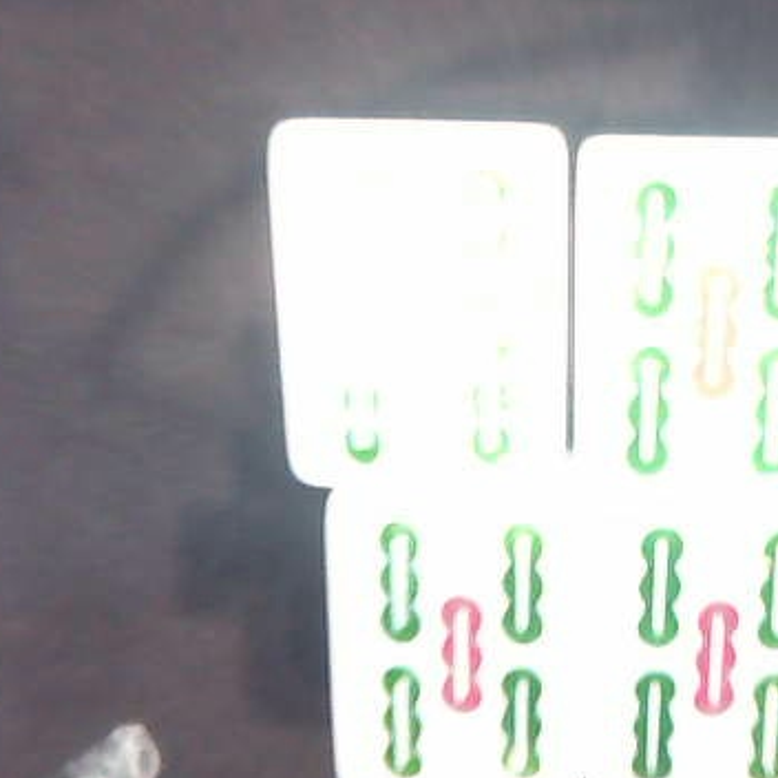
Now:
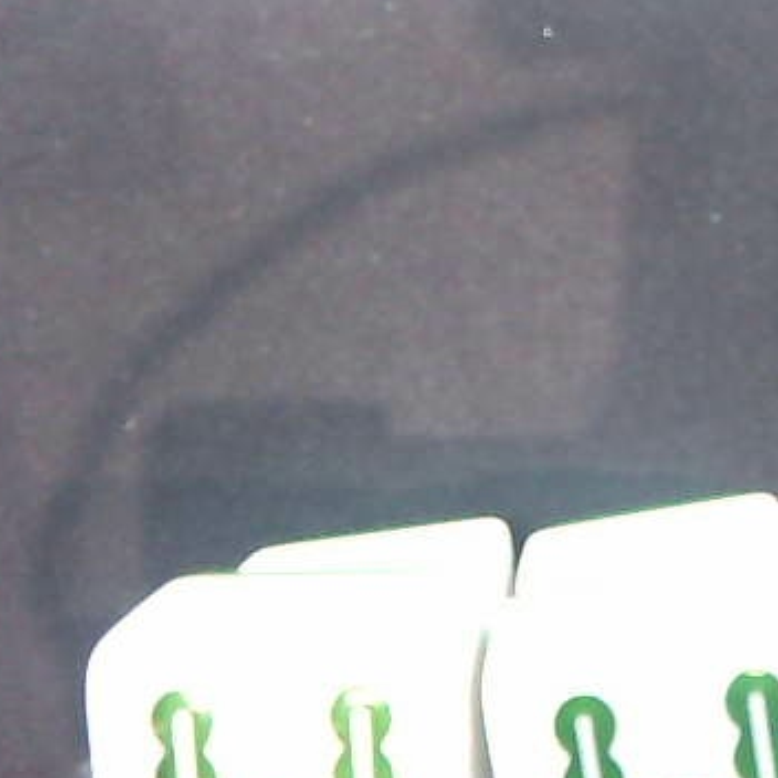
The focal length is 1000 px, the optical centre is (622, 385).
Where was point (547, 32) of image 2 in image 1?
out of view
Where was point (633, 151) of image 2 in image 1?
out of view
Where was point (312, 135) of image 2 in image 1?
out of view
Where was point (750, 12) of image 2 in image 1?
out of view
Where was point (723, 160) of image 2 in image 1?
out of view
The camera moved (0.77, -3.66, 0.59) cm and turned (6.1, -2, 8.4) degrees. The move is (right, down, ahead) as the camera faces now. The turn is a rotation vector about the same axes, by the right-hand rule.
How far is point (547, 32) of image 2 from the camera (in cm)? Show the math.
In image 1: out of view, so can't triangulate
Estimated depth ≈ 12.2 cm
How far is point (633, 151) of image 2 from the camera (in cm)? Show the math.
In image 1: out of view, so can't triangulate
Estimated depth ≈ 12.4 cm
